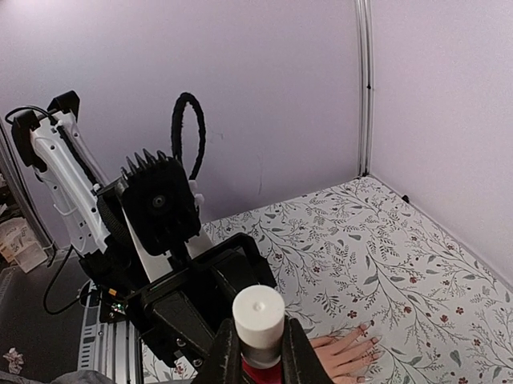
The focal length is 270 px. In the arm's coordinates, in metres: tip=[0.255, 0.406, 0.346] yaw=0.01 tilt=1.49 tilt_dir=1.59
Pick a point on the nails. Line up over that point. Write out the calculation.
Nails: at (370, 341)
Spot straight below the gripper: (260, 329)
Error right in the picture ~ 0.134 m
Error up in the picture ~ 0.137 m (as if seen from straight overhead; perspective puts the point's pixel below the landing spot)
Picture right, in the arm's axes = (cos(yaw), sin(yaw)) = (cos(0.01), sin(0.01)) = (1.000, 0.010)
Picture up, in the arm's axes = (-sin(yaw), cos(yaw)) = (-0.010, 1.000)
Move = error right * picture right + error up * picture up = 0.134 * (1.000, 0.010) + 0.137 * (-0.010, 1.000) = (0.133, 0.138) m
New position = tip + move = (0.255, 0.406) + (0.133, 0.138) = (0.388, 0.544) m
Length of the move = sqrt(0.133**2 + 0.138**2) = 0.192 m
Lined up to begin with (within 0.02 m)? 0.192 >= 0.02, so no
